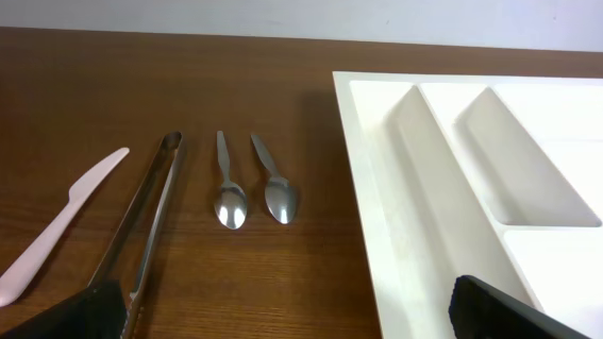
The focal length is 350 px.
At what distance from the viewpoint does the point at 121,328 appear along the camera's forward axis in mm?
93

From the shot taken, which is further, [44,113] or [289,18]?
[289,18]

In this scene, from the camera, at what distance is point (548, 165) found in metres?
0.300

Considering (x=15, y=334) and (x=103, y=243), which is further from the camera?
(x=103, y=243)

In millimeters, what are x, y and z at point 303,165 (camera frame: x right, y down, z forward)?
(2, -4, 349)

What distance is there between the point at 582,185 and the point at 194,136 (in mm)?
395

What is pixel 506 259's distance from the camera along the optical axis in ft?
0.734

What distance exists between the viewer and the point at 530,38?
0.589m

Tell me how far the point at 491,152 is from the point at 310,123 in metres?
0.196

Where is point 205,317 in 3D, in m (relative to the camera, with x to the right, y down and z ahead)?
(-0.065, 0.100, 0.229)

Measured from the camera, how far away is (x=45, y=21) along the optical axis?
556 mm

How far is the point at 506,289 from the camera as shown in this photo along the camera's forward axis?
218 millimetres

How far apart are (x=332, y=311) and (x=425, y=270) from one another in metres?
0.083

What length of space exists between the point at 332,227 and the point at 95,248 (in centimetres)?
19.0

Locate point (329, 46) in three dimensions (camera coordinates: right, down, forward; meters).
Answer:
(0.045, -0.201, 0.567)

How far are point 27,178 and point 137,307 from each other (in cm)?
18.9

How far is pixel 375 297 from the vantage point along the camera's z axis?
20.0 centimetres

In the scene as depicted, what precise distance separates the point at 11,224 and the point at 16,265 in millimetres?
49

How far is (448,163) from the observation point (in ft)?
0.984

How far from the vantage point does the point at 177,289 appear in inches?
9.53

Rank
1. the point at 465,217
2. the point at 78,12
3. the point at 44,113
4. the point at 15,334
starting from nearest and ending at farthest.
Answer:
the point at 15,334 → the point at 465,217 → the point at 44,113 → the point at 78,12

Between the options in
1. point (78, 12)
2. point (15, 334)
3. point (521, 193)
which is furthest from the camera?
point (78, 12)

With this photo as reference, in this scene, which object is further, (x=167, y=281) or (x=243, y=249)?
(x=243, y=249)
